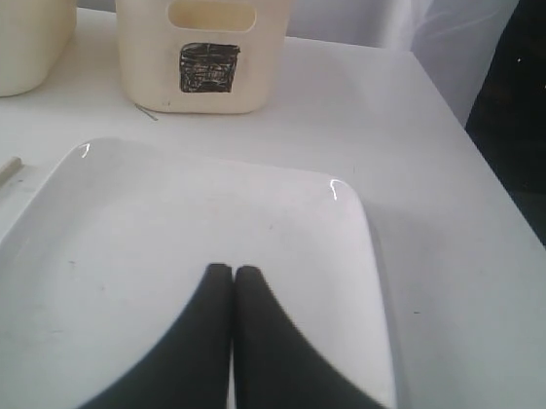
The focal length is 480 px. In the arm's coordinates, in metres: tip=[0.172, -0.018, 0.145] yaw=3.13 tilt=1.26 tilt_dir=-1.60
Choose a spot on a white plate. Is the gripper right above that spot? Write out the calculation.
White plate: pixel (167, 278)
Spot straight below the gripper: below the image
Gap right in the image ≈ -0.030 m
Gap up in the image ≈ 0.131 m
Image right, in the arm's axes = (cos(yaw), sin(yaw)) = (cos(3.13), sin(3.13)) = (-1.000, 0.012)
Image up, in the arm's axes = (-sin(yaw), cos(yaw)) = (-0.012, -1.000)
Move = gap right * image right + gap up * image up = -0.030 * (-1.000, 0.012) + 0.131 * (-0.012, -1.000) = (0.028, -0.131) m
Goal = tip + move = (0.172, -0.018) + (0.028, -0.131) = (0.200, -0.149) m
Distance to move = sqrt(0.028^2 + (-0.131)^2) = 0.134 m
Lined up (within 0.02 m)? 0.134 >= 0.02, so no
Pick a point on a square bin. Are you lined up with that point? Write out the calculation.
Square bin: pixel (206, 34)
Spot straight below the gripper: below the image
Gap right in the image ≈ -0.017 m
Gap up in the image ≈ 0.343 m
Image right, in the arm's axes = (cos(yaw), sin(yaw)) = (cos(3.13), sin(3.13)) = (-1.000, 0.012)
Image up, in the arm's axes = (-sin(yaw), cos(yaw)) = (-0.012, -1.000)
Move = gap right * image right + gap up * image up = -0.017 * (-1.000, 0.012) + 0.343 * (-0.012, -1.000) = (0.013, -0.343) m
Goal = tip + move = (0.172, -0.018) + (0.013, -0.343) = (0.185, -0.361) m
Distance to move = sqrt(0.013^2 + (-0.343)^2) = 0.343 m
Lined up (within 0.02 m)? 0.343 >= 0.02, so no
